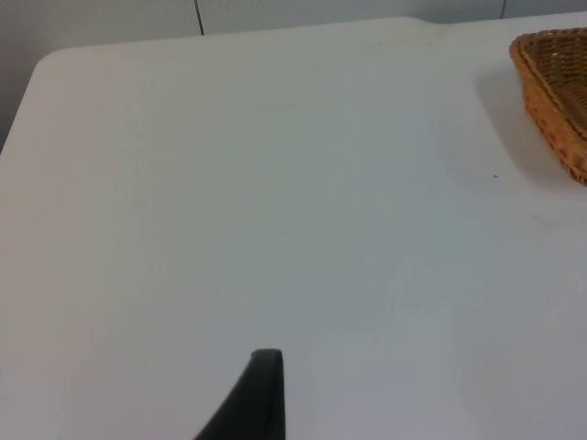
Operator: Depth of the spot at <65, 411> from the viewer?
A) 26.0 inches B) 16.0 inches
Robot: B
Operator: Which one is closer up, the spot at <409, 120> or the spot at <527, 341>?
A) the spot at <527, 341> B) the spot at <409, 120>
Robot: A
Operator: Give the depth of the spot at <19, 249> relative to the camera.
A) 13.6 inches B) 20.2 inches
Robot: B
